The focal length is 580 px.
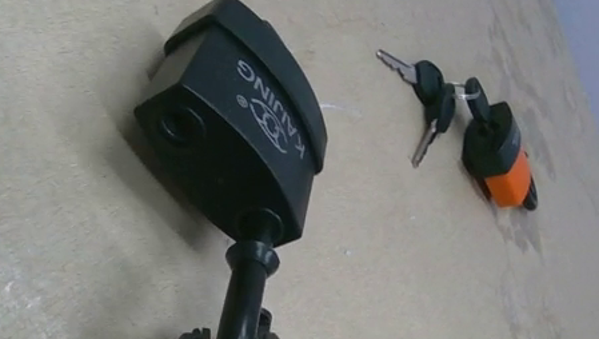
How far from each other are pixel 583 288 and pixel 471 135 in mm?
190

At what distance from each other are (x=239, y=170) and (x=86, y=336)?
0.182 ft

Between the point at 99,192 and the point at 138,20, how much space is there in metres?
0.057

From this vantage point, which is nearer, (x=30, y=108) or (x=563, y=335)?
(x=30, y=108)

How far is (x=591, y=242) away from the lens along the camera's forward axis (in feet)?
1.617

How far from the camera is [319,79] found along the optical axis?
242mm

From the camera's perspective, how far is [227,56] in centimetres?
15.3

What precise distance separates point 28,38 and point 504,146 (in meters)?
0.250

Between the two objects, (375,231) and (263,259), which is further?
(375,231)

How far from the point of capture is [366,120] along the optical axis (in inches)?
10.28

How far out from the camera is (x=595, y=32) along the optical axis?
58.6 cm

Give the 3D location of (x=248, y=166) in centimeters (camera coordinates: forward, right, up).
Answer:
(14.6, -1.3, 0.1)

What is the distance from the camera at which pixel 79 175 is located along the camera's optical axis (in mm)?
142

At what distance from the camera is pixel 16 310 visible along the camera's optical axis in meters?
0.119

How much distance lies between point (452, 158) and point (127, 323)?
0.739 ft

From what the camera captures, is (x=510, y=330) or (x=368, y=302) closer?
(x=368, y=302)

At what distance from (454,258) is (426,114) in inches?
2.94

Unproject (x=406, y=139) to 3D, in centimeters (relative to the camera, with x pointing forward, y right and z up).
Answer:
(28.5, 5.0, 1.4)

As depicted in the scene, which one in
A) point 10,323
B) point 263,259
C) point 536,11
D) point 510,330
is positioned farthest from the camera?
point 536,11

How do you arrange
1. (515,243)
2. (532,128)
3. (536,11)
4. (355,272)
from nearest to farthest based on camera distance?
(355,272) < (515,243) < (532,128) < (536,11)

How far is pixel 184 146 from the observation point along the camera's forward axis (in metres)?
0.146

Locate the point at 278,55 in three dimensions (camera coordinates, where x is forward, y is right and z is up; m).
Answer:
(0.166, -0.007, 0.032)

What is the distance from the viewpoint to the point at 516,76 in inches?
17.81
